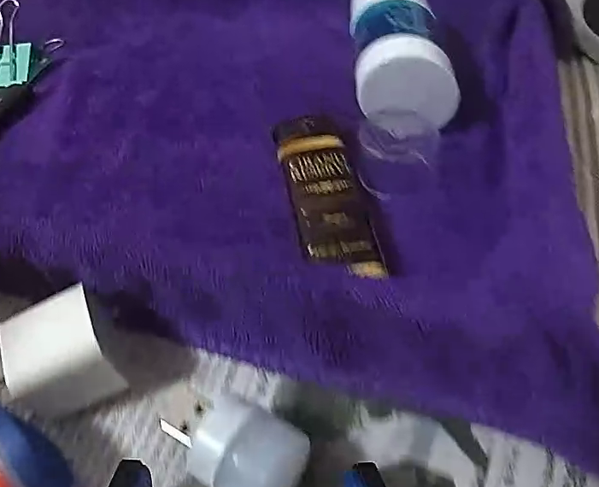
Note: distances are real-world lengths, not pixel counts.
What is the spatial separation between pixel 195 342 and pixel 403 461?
6.5cm

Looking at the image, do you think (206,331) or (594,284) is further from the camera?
(206,331)

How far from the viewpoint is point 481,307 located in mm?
105

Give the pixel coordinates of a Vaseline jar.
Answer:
(1, 483)

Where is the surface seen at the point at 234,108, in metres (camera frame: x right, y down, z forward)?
(-0.025, -0.056, 0.211)

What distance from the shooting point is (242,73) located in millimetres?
228

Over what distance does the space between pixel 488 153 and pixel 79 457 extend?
16.7cm

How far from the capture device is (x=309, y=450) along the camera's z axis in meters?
0.115

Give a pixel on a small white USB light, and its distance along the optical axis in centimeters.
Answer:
(249, 454), 10.8 centimeters

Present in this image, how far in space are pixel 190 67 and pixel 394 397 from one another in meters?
0.182

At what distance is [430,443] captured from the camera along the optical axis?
12.4 cm

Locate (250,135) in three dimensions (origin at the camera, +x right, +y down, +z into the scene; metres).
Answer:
(-0.018, -0.042, 0.199)

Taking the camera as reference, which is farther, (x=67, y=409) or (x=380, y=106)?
(x=380, y=106)

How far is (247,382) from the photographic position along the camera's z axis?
5.49 inches

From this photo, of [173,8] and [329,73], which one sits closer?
[329,73]

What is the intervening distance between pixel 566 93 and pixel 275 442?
0.205 m

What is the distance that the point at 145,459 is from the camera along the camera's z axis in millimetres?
128

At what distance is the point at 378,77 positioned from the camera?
17.4 centimetres

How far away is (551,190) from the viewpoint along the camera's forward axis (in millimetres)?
131

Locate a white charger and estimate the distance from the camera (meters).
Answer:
(51, 354), 0.122 meters
